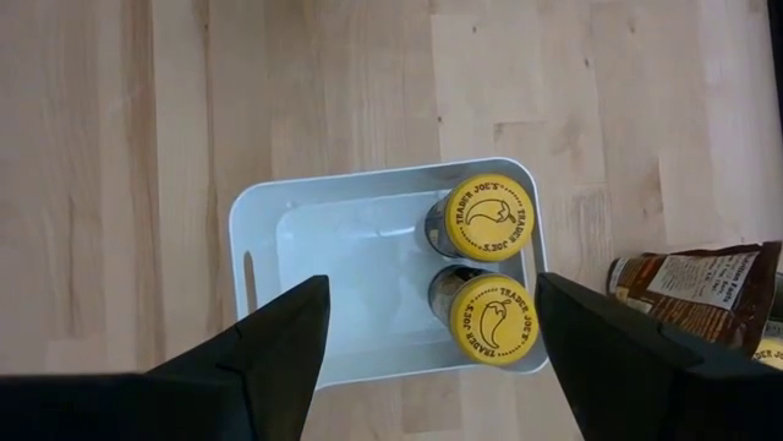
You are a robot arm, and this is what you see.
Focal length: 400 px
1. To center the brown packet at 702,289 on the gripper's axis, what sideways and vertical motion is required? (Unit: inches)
7.3 inches to the right / 2.8 inches down
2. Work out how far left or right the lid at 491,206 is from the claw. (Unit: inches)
1.7 inches to the right
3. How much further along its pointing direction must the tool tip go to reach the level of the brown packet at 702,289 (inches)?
4.8 inches
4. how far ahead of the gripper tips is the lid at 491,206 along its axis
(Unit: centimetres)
11.1 centimetres
